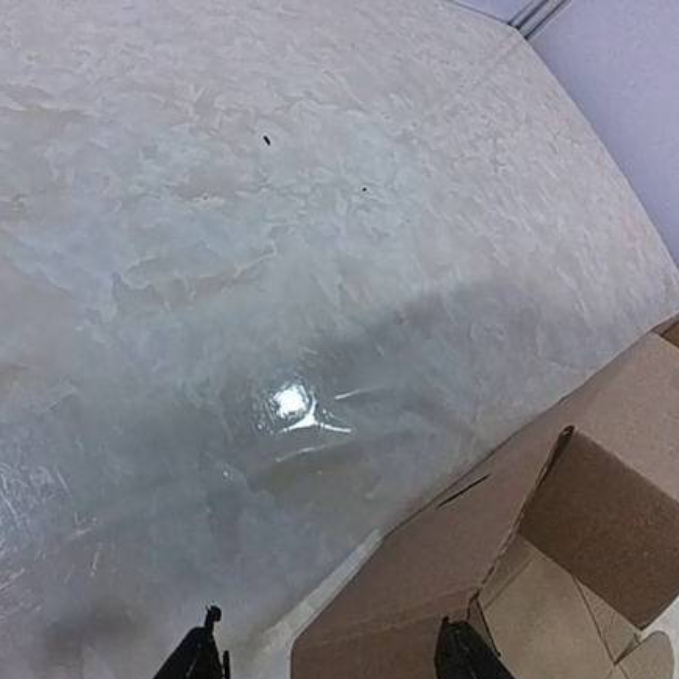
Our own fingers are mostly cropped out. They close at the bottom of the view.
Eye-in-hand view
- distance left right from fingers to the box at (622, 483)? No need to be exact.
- 84 millimetres to the right
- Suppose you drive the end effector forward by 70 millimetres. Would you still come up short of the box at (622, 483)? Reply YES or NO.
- NO
